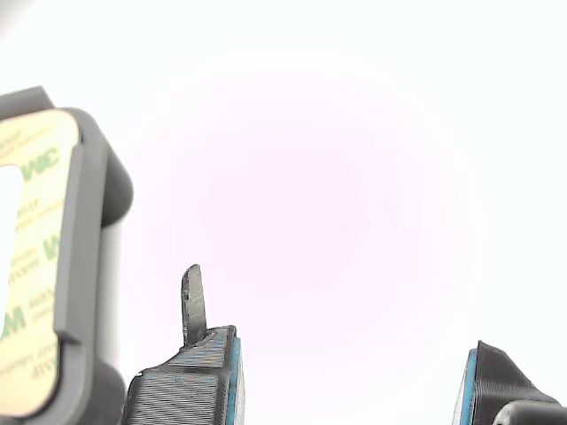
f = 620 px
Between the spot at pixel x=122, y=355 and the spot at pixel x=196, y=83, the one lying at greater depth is the spot at pixel x=196, y=83.
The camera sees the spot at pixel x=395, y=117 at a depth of 34.2 centimetres.
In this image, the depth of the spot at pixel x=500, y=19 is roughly 36.9 centimetres.
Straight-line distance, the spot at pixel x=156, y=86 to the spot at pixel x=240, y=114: 6.4 centimetres.
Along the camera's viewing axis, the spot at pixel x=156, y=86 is 37.3 centimetres out.
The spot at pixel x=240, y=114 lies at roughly 35.5 centimetres from the camera.
